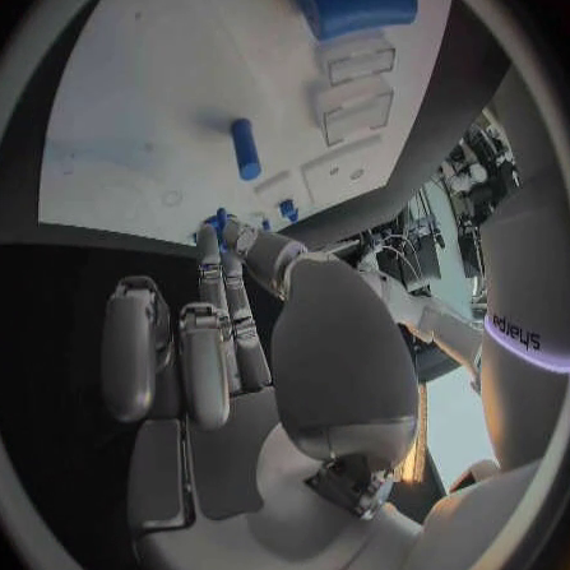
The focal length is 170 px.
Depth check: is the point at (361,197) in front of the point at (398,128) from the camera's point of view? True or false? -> false
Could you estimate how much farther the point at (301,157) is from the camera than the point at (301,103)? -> about 6.6 centimeters
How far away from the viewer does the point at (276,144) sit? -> about 15.4 centimeters
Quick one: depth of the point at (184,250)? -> about 30.4 centimeters
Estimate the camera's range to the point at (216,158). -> about 14.2 centimeters
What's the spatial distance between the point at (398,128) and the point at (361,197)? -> about 18.7 centimeters
